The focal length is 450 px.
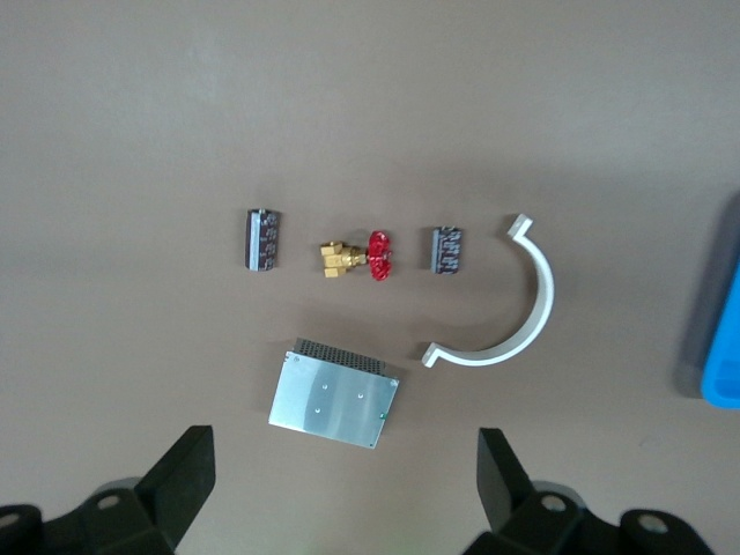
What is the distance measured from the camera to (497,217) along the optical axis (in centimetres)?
48.8

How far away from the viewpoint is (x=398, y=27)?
42.9cm

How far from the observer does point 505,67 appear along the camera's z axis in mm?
441

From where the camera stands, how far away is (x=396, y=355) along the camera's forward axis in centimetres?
53.7

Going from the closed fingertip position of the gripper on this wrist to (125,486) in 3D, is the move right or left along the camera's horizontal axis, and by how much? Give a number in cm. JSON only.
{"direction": "left", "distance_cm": 5.3}

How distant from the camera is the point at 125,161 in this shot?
463 millimetres

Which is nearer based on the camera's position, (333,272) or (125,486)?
(125,486)

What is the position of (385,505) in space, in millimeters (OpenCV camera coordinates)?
(16, 304, 606)

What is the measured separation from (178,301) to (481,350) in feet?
1.172

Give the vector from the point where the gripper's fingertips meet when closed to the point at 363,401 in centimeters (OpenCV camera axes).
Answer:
(-0.1, 7.4, 34.7)

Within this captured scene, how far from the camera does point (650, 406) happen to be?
22.22 inches

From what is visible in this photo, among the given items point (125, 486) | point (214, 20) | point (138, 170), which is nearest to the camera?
point (125, 486)

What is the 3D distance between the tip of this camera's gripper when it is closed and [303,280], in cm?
35.5

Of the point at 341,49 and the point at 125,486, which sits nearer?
the point at 125,486

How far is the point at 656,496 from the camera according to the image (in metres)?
0.608

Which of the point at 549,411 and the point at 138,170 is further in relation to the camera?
the point at 549,411

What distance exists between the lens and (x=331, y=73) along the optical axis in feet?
1.445

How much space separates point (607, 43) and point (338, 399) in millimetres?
463

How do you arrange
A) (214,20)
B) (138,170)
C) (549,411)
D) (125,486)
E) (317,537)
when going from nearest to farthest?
(125,486)
(214,20)
(138,170)
(549,411)
(317,537)

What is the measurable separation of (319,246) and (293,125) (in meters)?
0.129

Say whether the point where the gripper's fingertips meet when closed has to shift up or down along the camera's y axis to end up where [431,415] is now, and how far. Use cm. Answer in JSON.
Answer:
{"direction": "down", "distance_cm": 10.5}

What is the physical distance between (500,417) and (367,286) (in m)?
0.243

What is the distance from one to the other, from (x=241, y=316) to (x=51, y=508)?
0.392 metres

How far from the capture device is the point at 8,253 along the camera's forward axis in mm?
490

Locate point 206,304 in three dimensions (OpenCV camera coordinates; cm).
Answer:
(-19.2, 2.6, 51.4)

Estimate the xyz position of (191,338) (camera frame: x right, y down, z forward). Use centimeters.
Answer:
(-21.5, 6.6, 52.6)

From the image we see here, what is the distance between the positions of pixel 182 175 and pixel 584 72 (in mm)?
424
